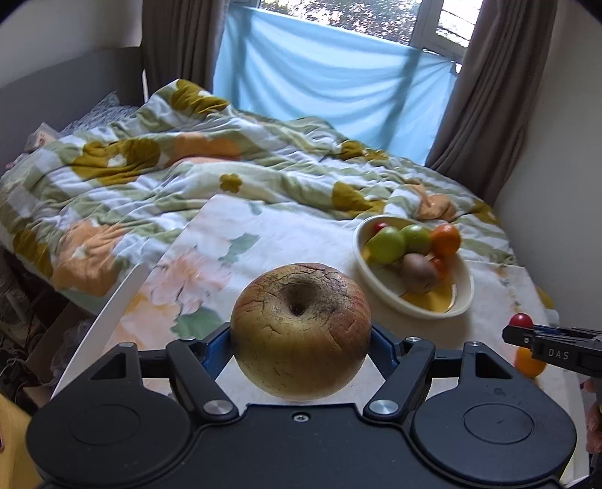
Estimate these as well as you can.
Measured from the camera, the farther of the spot at pixel (440, 70) and the spot at pixel (308, 339) is the spot at pixel (440, 70).
The spot at pixel (107, 220) lies at roughly 60 centimetres from the camera.
Measured from the camera, the spot at pixel (143, 266) is 27 centimetres away.
The 3D distance between the spot at pixel (308, 339) and the spot at pixel (107, 220) comes to 72 centimetres.
